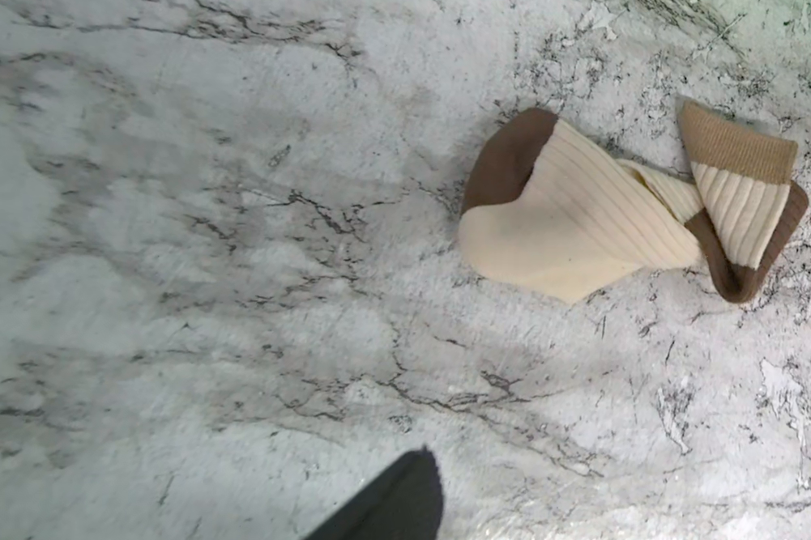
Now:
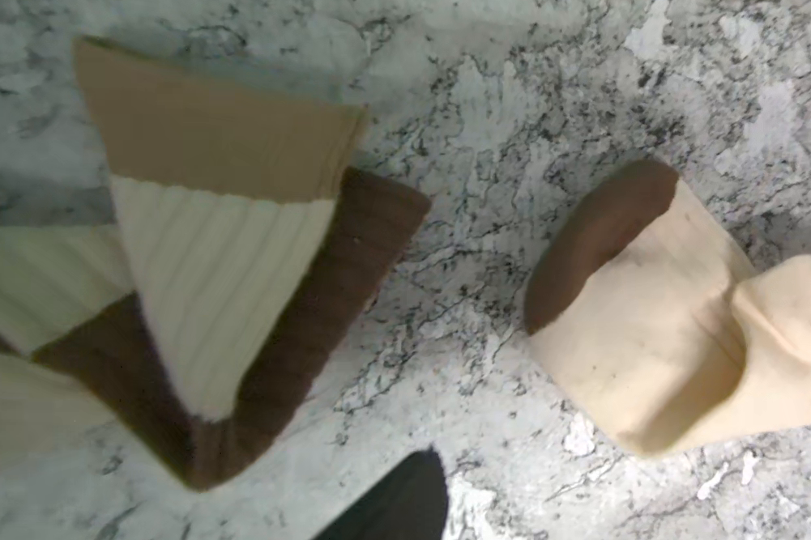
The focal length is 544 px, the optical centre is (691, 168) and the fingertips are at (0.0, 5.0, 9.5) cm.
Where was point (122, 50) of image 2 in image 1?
[703, 109]
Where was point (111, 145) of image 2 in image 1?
[689, 148]
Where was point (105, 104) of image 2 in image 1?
[695, 130]
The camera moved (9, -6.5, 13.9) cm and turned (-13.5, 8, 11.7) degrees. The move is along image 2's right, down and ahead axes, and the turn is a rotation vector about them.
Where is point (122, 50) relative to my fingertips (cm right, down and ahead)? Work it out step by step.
Match in image 1: (703, 109)
Lens distortion: small
Without the rotation = (703, 109) rotated by (13.5, -8, -11.7) degrees = (599, -20)
Disparity in x = 599 - 122 = 477 px
Pixels from centre = 599 - 691 = -92 px
Depth = (focal length × move right - pixels from centre × move ahead) / disparity = (544 × 9 - (-92) × 13.9) / 477 = (4896 - (-1278.8)) / 477 = 6174.8 / 477 = 12.9 cm
Right of the camera ≈ -13.6 cm
Down from the camera ≈ -2.7 cm
From the fingertips = (right, down, depth) - fingertips = (-13.6, -2.7, 12.9) - (0.0, 5.0, 9.5) = (-13.6, -7.7, 3.4) cm
If I closed now, would that point be between the fingertips? no
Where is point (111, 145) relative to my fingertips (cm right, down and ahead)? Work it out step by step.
Match in image 1: (689, 148)
Lens distortion: small
Without the rotation = (689, 148) rotated by (13.5, -8, -11.7) degrees = (593, 25)
Disparity in x = 593 - 111 = 482 px
Pixels from centre = 593 - 691 = -98 px
Depth = (focal length × move right - pixels from centre × move ahead) / disparity = (544 × 9 - (-98) × 13.9) / 482 = (4896 - (-1362.2)) / 482 = 6258.2 / 482 = 13.0 cm
Right of the camera = (x - centre x) × depth / focal length = (111 - 691) × 13.0 / 544 = -13.9 cm
Down from the camera = (y - centre y) × depth / focal length = (145 - 168) × 13.0 / 544 = -0.5 cm
From the fingertips = (right, down, depth) - fingertips = (-13.9, -0.5, 13.0) - (0.0, 5.0, 9.5) = (-13.9, -5.5, 3.5) cm
If I closed now, would that point be between the fingertips? no
